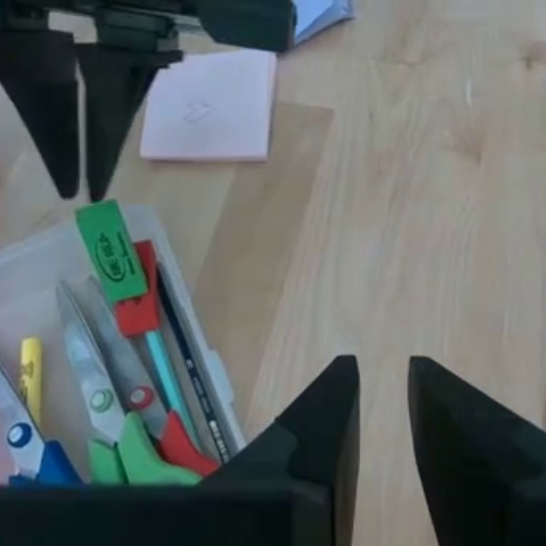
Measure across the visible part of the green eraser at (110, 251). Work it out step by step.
Actual size ≈ 2.1 cm
Opposite edges: (91, 259), (131, 243)
Apparent size = √((131 - 91)² + (259 - 243)²) = 43 px
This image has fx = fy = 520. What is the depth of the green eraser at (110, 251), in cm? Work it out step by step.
Distance from the camera = focal length · actual size / apparent size = 520 · 2.1 / 43 = 25.4 cm
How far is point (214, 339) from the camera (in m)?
0.268
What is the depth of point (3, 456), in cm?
23.5
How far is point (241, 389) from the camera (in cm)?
25.7
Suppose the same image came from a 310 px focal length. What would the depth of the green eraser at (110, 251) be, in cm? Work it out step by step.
Distance from the camera = focal length · actual size / apparent size = 310 · 2.1 / 43 = 15.1 cm
